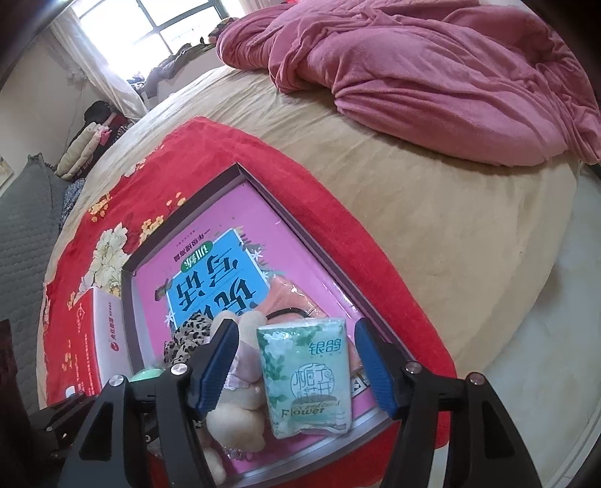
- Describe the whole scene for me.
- A gripper with two blue-padded fingers is held over a dark-rimmed tray that contains a light green pack, a plush toy and a purple printed sheet with a blue panel. The tray rests on a red floral cloth spread over a beige-covered bed. A rumpled pink blanket lies farther back, and a bright window is at the upper left.
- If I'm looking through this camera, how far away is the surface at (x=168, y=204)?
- ~13.6 in.
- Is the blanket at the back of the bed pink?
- Yes, it is pink.
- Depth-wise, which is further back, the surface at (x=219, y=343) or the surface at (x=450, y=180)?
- The surface at (x=450, y=180).
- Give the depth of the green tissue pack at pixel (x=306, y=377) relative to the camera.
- ~4.6 in.
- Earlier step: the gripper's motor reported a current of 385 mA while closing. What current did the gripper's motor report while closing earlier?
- The motor reported a current of 385 mA.
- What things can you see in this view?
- There is a tray holding a stuffed toy, a green tissue pack and other small items, along with a red floral cloth, a red and white box, a bed with pink bedding, a window and a gripper.
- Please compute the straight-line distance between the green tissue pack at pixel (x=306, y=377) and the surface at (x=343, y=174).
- ~8.5 in.
